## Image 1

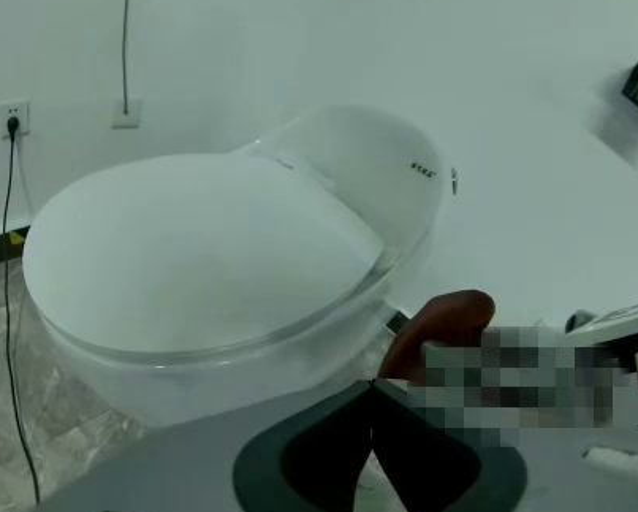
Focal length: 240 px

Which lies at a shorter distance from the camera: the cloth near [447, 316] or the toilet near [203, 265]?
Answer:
Looks like the cloth.
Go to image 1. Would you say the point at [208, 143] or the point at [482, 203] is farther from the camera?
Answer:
Looks like the point at [208, 143].
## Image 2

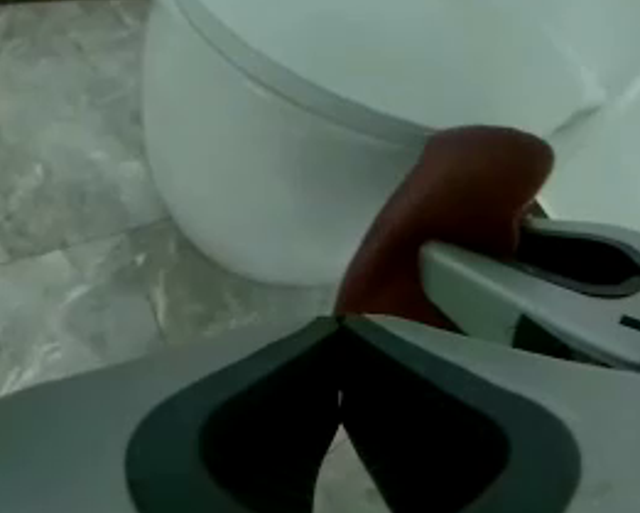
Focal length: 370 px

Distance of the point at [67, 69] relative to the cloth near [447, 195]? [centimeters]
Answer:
It's about 73.8 cm.
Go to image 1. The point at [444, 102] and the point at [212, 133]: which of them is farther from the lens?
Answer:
The point at [212, 133] is farther.
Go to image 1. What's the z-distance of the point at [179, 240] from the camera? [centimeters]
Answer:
Maybe 23.7 cm.
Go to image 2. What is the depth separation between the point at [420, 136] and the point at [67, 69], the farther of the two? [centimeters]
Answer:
Close to 36.3 cm.
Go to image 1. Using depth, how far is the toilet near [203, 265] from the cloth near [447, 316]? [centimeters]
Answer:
Around 22.8 cm, point to point.
